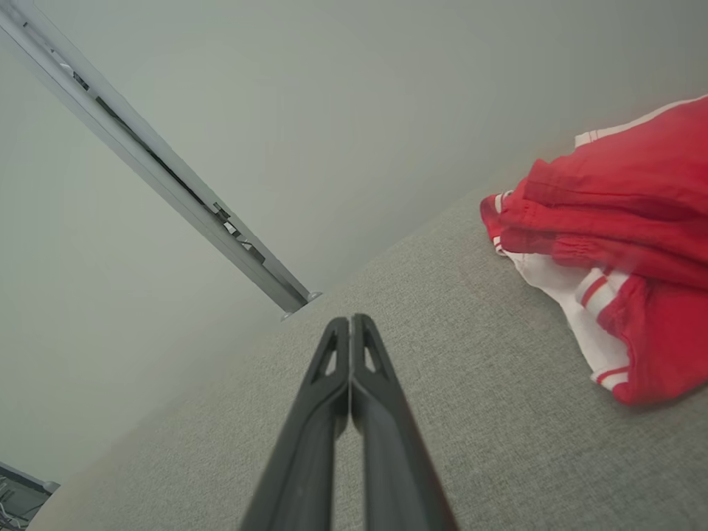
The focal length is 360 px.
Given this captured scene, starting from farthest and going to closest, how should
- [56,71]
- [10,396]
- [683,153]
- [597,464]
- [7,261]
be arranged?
[10,396] > [7,261] > [56,71] > [683,153] > [597,464]

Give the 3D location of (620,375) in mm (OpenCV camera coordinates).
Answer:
(120, 50, 160)

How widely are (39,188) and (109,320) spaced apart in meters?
0.278

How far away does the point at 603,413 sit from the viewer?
16.3cm

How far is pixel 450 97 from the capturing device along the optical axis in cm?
60.4

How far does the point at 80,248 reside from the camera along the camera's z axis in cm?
66.1

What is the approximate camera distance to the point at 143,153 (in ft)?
1.995

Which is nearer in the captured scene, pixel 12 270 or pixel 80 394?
pixel 12 270

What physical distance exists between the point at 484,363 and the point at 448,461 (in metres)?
0.062

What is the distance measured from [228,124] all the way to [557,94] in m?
0.533

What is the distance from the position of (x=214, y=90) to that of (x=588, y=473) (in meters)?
0.642

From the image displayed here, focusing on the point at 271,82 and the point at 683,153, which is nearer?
the point at 683,153

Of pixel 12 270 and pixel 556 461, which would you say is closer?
pixel 556 461

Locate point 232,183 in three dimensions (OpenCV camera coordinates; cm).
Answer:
(-21.3, -14.3, 64.6)

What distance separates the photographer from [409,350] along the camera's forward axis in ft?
0.866

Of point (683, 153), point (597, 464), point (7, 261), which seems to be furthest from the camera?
point (7, 261)

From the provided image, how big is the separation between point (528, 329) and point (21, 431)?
121.7cm

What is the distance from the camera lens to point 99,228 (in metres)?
0.647

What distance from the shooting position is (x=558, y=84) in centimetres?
60.1

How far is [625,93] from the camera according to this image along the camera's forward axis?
0.604 meters

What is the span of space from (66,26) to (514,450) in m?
0.742

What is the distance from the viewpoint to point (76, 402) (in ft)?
2.715

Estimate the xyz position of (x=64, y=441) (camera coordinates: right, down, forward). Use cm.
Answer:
(-76.2, 46.1, 88.7)
